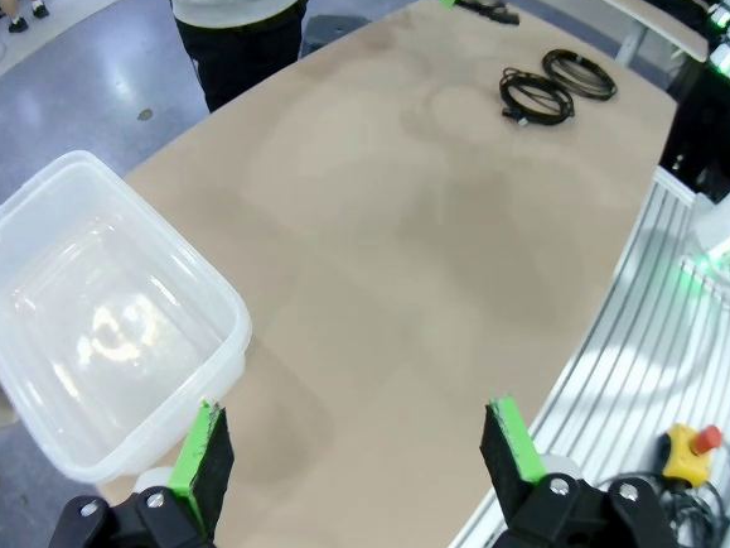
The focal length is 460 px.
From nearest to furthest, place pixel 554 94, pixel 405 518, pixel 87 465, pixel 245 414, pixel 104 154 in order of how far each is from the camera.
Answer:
pixel 87 465 → pixel 405 518 → pixel 245 414 → pixel 554 94 → pixel 104 154

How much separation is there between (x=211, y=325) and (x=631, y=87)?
0.924m

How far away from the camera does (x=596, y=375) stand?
2.059 ft

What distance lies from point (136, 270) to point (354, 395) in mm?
285

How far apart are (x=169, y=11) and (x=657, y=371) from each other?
10.190 ft

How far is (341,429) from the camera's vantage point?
42.3 cm

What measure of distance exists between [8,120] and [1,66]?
0.788 meters

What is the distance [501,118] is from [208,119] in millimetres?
454

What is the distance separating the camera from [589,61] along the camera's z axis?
809 mm

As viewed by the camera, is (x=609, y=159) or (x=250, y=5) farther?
(x=250, y=5)

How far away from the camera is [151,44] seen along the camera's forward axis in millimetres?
2218

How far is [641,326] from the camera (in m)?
0.677

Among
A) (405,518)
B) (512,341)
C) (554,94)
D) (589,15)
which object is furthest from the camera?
(589,15)

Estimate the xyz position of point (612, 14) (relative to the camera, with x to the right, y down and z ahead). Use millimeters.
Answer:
(1763, -1869, 2561)

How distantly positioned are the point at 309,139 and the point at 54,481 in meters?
1.318

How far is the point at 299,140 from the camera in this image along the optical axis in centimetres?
61.8

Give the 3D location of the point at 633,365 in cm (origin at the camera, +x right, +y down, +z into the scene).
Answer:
(43.4, 14.3, 64.0)

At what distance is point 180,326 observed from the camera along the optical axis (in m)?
0.453

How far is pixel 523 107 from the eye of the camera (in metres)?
0.679

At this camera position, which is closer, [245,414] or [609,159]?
[245,414]

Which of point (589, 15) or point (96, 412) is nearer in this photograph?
point (96, 412)

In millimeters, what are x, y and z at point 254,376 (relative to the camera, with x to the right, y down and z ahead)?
(-112, 103, 444)

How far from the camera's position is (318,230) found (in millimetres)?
542
